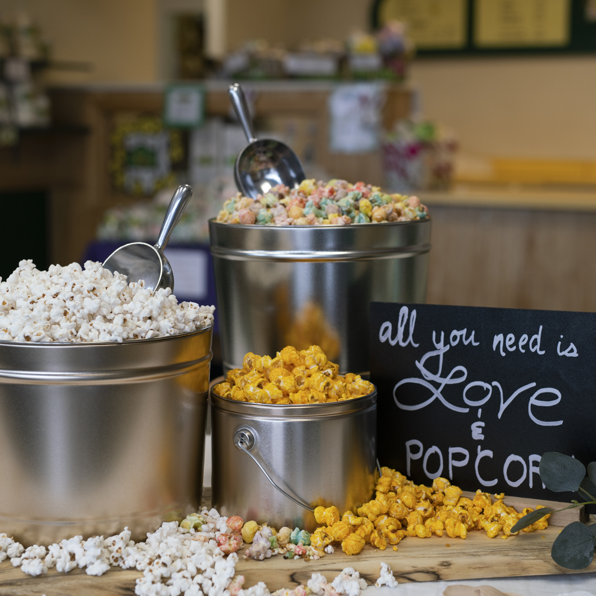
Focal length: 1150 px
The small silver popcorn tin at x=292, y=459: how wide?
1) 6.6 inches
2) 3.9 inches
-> 1
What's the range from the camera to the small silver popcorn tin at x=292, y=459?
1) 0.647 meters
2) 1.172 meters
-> 2
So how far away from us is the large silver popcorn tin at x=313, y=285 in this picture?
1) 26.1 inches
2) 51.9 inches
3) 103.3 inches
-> 2
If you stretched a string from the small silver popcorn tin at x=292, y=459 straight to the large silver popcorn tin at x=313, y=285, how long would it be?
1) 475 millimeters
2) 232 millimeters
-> 2
